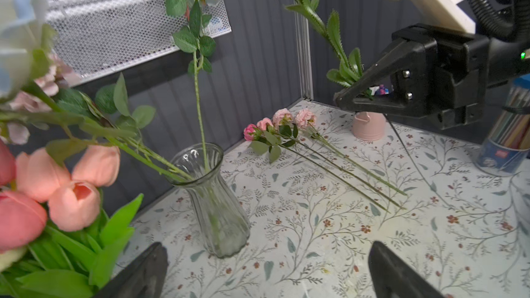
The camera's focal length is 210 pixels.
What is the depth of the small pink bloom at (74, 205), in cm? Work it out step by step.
Physical size ≈ 3.9 cm
Edge pixels: (64, 184), (85, 227)
Size in the image = sqrt((85 - 64)^2 + (227 - 184)^2) = 48 px
Distance = focal length * physical size / size in the image = 210 * 3.9 / 48 = 17.1 cm
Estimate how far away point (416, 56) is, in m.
0.17
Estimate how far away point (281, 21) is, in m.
0.75
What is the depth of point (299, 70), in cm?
89.1
